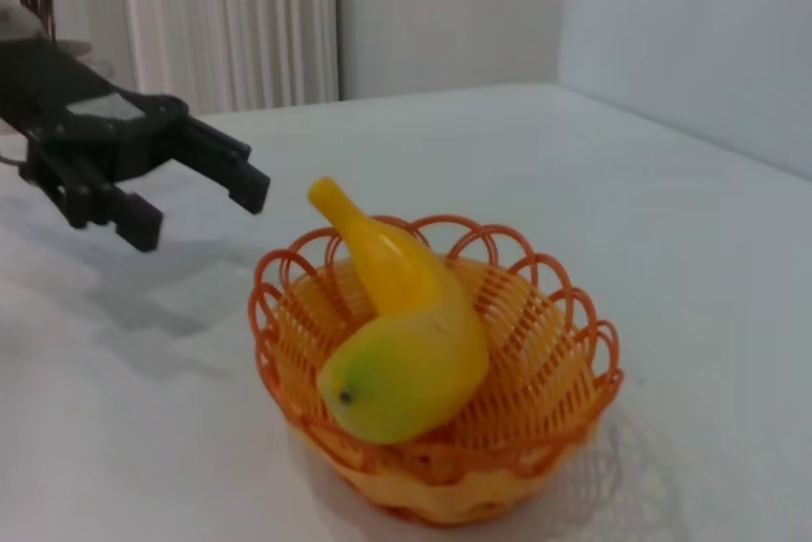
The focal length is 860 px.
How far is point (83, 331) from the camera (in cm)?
39.2
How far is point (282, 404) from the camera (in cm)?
26.1
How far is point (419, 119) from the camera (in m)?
0.71
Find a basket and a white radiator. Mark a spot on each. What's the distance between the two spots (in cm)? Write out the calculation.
Basket: pixel (553, 378), depth ≈ 30.6 cm
White radiator: pixel (224, 39), depth ≈ 169.5 cm
Difference in the image plane ≈ 65.4 cm
Depth difference = 169.5 - 30.6 = 138.9 cm
Straight-line distance = √(difference in the image plane² + depth difference²) = √(65.4² + 138.9²) = 153.5 cm
